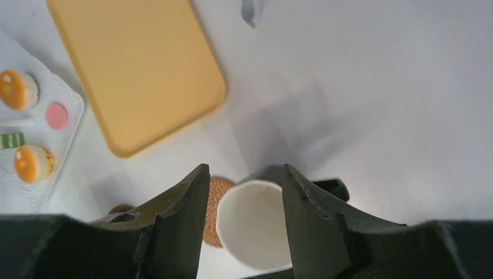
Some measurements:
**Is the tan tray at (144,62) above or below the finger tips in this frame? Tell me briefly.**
The tan tray at (144,62) appears above the finger tips in the frame.

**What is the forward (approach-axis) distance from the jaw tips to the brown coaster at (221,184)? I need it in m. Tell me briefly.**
0.085 m in the pointing direction.

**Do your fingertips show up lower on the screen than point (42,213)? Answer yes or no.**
No.

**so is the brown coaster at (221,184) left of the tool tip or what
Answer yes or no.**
Yes.

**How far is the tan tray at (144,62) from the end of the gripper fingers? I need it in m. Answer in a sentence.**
It measures 0.286 m.

